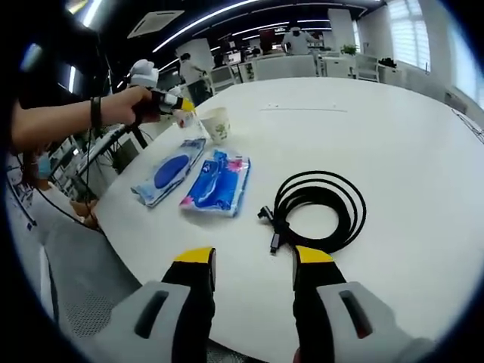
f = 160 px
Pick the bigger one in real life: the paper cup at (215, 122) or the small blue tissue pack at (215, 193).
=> the small blue tissue pack
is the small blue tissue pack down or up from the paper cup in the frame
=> down
